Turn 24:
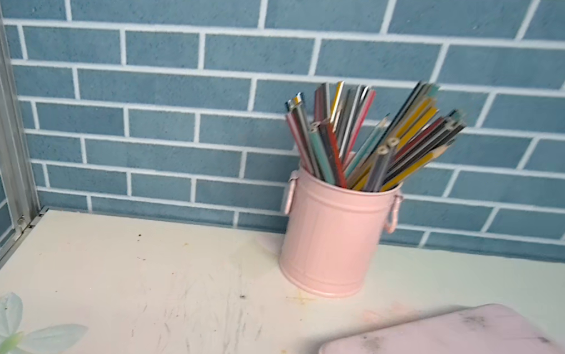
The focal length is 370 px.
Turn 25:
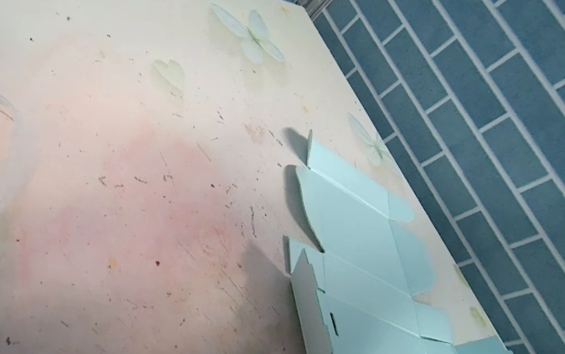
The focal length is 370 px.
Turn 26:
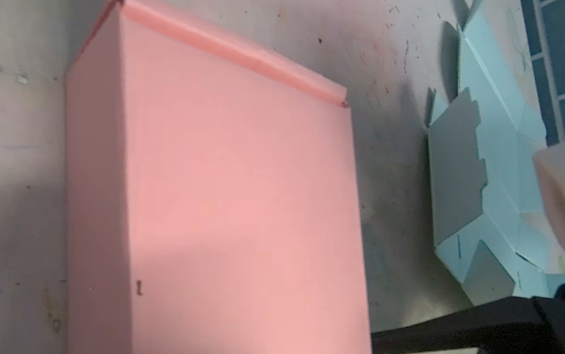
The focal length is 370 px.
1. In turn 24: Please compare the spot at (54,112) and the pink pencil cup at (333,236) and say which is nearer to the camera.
the pink pencil cup at (333,236)
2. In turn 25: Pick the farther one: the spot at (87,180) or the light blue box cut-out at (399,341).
the light blue box cut-out at (399,341)
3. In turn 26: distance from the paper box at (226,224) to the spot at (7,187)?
~6.8 cm
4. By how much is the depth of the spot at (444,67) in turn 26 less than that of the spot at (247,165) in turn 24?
11.3 cm
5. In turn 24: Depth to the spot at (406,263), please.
~50.1 cm
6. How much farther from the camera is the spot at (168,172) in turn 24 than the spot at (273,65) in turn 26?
36.8 cm
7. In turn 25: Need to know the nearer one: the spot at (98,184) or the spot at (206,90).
the spot at (98,184)
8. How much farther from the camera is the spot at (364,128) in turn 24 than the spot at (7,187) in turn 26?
41.2 cm
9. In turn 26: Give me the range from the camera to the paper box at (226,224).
~10.9 cm
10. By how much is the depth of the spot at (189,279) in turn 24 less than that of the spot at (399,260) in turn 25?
9.2 cm
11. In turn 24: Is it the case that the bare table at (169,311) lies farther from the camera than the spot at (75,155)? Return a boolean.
false
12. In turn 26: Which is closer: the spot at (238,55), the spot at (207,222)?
the spot at (207,222)
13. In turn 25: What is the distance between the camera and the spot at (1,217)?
~16.8 cm
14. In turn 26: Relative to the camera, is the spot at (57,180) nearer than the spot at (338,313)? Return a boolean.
true
